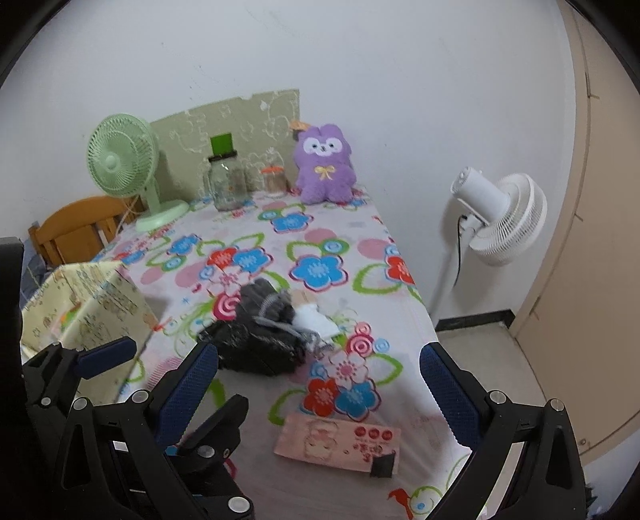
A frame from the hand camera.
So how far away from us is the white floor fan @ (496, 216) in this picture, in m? 0.500 m
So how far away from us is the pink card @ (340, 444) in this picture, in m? 0.150 m
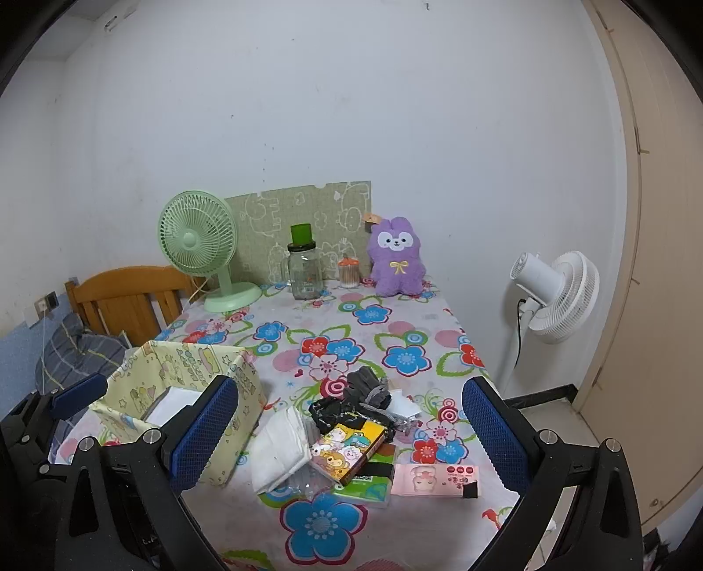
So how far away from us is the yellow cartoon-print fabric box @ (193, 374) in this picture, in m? 0.342 m
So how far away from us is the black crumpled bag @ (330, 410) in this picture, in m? 0.303 m
